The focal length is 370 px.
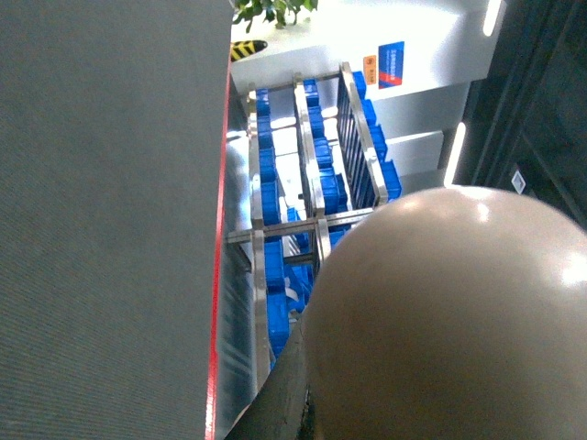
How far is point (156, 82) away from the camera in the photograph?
0.457 m

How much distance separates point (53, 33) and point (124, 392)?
281 millimetres

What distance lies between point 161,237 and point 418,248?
37.0 centimetres

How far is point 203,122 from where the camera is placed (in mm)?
626

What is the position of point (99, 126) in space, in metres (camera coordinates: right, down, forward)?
(-0.173, -0.088, 0.316)

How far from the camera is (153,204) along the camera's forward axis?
1.280 feet

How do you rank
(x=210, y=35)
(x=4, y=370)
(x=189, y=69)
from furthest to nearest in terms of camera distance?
(x=210, y=35)
(x=189, y=69)
(x=4, y=370)

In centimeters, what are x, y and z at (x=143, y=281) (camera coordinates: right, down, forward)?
(-14.5, 5.0, 34.0)

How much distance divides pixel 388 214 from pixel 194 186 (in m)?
0.487

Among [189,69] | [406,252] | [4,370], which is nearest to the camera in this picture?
[406,252]

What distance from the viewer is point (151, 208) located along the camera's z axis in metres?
0.384

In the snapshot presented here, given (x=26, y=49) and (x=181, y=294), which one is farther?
(x=181, y=294)

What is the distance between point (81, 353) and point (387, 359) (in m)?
0.254

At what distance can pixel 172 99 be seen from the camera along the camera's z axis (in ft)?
1.647

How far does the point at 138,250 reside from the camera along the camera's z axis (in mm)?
341

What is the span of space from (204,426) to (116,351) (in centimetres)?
19.4

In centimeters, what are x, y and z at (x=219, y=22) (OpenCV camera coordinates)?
(-19.3, -49.1, 87.2)

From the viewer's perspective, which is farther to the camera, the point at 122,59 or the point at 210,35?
the point at 210,35

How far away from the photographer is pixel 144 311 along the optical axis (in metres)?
0.333

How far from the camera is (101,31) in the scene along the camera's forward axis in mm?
346

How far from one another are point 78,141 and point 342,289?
292mm

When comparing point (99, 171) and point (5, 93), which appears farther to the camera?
point (99, 171)

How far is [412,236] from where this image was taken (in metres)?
0.066
